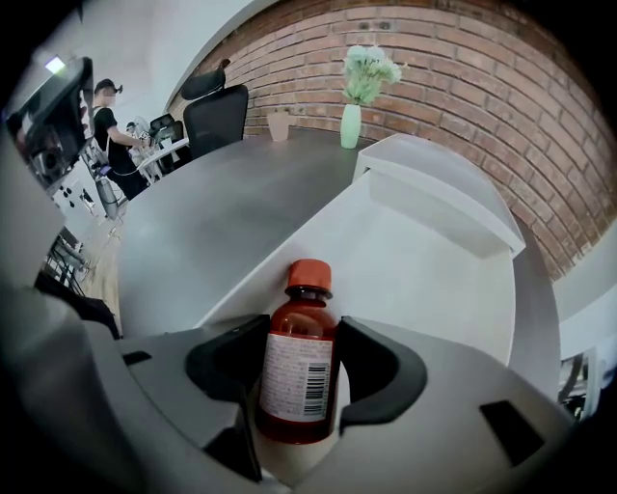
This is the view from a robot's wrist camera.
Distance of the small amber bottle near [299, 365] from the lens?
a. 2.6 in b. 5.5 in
a
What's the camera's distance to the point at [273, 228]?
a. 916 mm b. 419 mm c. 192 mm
c
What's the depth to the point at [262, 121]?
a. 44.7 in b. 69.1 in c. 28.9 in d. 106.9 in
c
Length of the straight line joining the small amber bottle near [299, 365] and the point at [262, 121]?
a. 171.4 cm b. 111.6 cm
b
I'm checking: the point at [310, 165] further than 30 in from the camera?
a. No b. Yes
a
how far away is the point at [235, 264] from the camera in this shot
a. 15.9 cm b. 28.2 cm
a
